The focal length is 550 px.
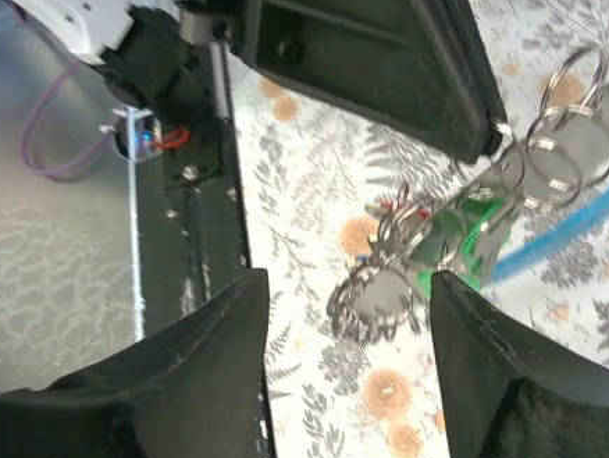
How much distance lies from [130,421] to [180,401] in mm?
17

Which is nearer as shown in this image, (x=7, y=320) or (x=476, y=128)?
(x=476, y=128)

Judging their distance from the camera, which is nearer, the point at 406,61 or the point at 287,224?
the point at 406,61

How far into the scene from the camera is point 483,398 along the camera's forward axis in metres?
0.086

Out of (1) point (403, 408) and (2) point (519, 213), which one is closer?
(2) point (519, 213)

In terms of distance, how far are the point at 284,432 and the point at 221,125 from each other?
0.332m

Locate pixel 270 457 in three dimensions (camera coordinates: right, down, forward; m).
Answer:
(-0.030, 0.202, 0.491)

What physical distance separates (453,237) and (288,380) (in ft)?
1.251

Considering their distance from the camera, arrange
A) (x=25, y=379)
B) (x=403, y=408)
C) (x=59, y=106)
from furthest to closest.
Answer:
(x=59, y=106)
(x=25, y=379)
(x=403, y=408)

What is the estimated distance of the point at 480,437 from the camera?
0.292 ft

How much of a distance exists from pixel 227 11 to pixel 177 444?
5.41 inches

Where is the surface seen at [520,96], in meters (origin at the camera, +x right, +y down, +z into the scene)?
(0.210, -0.129, 0.511)

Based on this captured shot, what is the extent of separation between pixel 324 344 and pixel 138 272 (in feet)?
0.741

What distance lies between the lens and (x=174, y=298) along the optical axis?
573mm

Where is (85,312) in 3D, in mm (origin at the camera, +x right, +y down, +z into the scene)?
(-235, 90, 608)

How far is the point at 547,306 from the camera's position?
446mm

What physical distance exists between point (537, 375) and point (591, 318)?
0.413 m

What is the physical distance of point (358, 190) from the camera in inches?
21.34

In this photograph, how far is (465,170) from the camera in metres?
0.507

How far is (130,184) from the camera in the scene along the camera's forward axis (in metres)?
0.644

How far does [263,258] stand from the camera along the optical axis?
556 mm

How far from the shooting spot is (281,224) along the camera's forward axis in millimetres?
561

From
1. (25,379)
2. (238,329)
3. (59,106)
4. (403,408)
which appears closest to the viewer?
(238,329)
